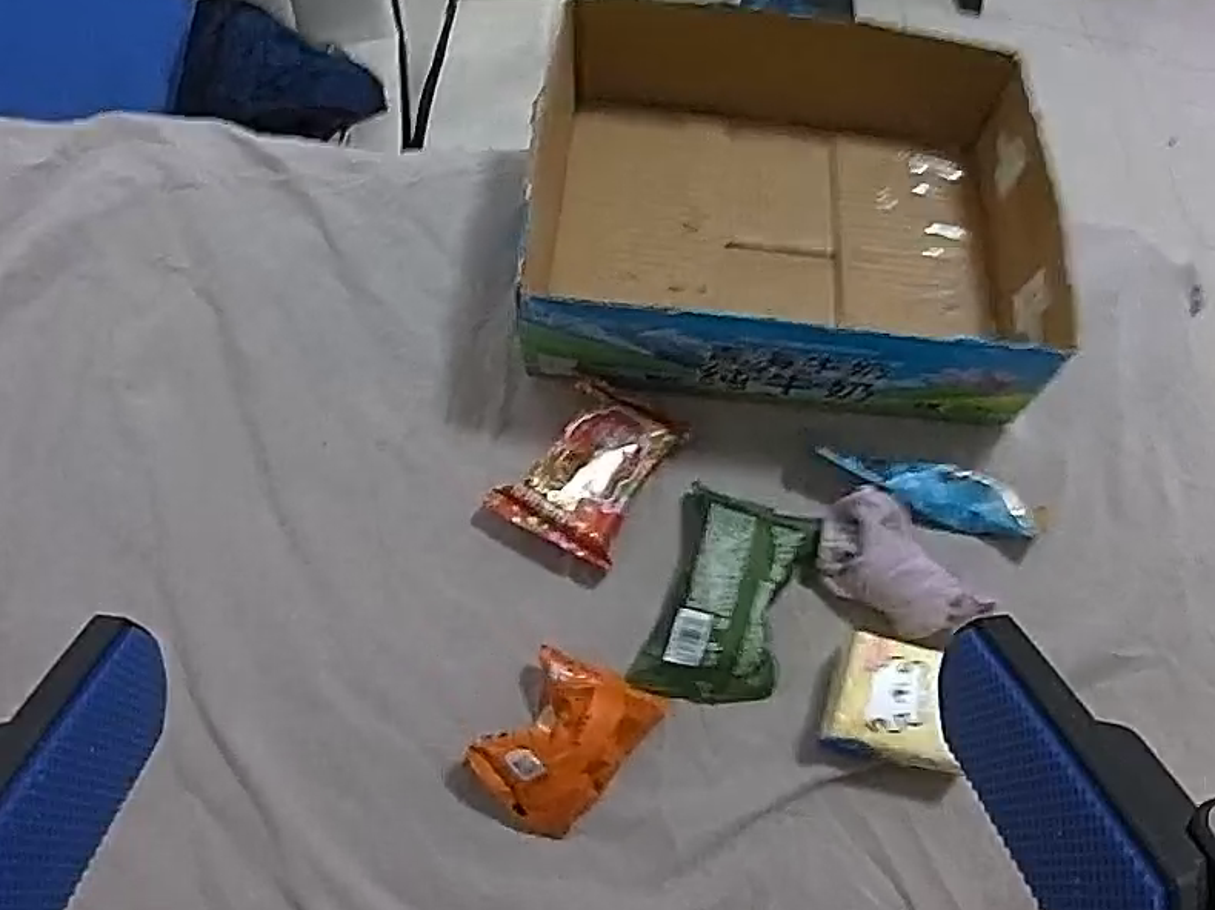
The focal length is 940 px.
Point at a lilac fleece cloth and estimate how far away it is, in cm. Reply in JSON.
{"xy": [869, 552], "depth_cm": 52.6}
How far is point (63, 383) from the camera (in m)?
0.619
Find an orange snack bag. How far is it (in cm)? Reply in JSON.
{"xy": [545, 767], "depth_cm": 46.8}
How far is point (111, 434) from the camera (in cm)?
60.2
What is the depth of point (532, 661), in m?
0.531
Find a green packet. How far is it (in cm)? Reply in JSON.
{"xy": [708, 649], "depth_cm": 50.4}
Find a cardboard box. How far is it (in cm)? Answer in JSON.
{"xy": [768, 206], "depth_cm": 68.4}
